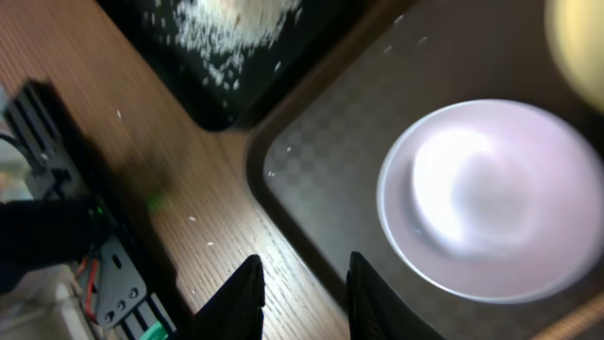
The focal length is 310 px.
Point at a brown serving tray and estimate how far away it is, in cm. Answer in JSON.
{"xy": [462, 52], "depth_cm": 23.4}
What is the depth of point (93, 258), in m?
0.293
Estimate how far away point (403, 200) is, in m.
0.226
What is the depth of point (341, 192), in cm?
25.4
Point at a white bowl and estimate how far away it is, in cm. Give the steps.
Location: (492, 180)
Edges: (490, 100), (490, 301)
Size in pixels = 301 - 100 = 201 px
True size ≈ 12.3 cm
Depth = focal length * true size / size in pixels = 310 * 12.3 / 201 = 19.0 cm
